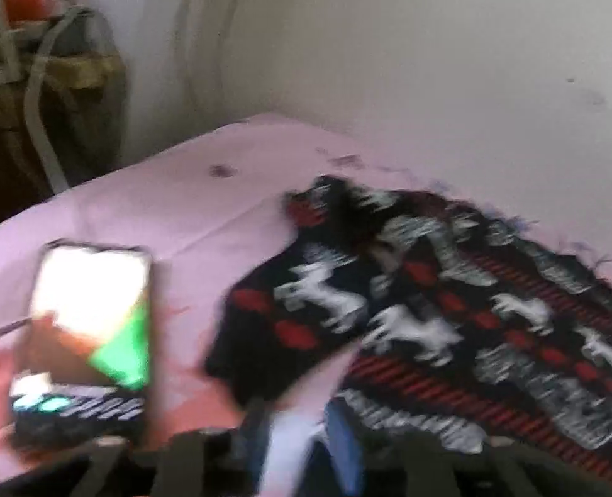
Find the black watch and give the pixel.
No black watch visible.
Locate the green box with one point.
Not in the image.
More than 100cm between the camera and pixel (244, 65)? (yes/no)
No.
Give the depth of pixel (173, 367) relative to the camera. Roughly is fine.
25cm.
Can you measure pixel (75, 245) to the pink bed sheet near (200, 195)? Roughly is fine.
14cm.
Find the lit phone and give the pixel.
(85, 333)
